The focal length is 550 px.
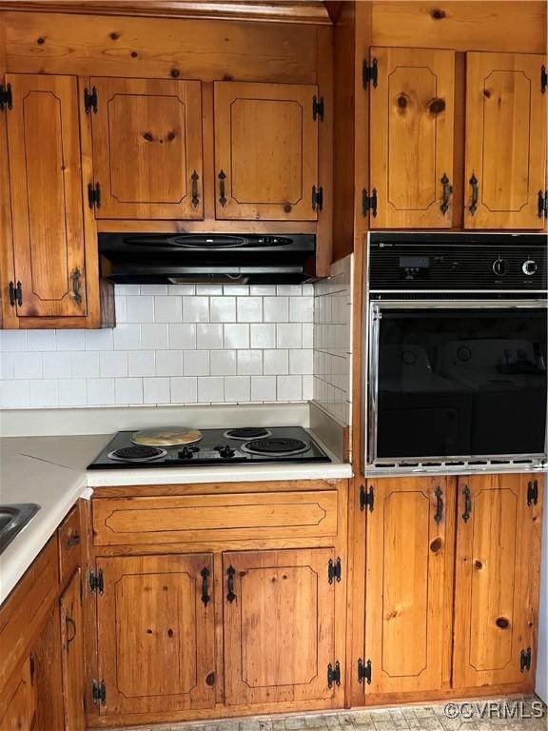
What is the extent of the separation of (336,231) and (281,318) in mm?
554

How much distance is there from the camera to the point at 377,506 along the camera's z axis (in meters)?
1.97

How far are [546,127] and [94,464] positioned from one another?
2.00 m

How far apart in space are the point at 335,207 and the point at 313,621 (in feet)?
5.12

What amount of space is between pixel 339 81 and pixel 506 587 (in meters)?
2.00

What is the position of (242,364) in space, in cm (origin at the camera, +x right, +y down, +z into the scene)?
(-15, -1, 256)

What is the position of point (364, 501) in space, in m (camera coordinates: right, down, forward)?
(0.33, 0.49, 1.96)

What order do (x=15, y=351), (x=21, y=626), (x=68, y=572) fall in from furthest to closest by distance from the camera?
(x=15, y=351)
(x=68, y=572)
(x=21, y=626)

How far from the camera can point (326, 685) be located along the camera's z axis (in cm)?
201

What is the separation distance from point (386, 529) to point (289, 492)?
0.38 meters

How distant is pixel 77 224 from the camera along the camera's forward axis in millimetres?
2107

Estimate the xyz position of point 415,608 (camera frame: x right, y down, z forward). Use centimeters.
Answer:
(52, 89, 200)

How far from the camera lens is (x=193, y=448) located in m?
2.14

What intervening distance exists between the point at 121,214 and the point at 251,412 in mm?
1032

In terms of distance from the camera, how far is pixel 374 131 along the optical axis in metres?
1.87

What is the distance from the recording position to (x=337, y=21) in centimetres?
206

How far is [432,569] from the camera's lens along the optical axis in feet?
6.57

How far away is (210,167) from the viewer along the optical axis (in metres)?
2.14

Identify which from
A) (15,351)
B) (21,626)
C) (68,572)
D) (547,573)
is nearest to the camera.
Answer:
(21,626)

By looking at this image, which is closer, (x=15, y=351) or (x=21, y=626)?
(x=21, y=626)

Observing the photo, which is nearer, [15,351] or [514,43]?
[514,43]

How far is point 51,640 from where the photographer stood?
1.54 m
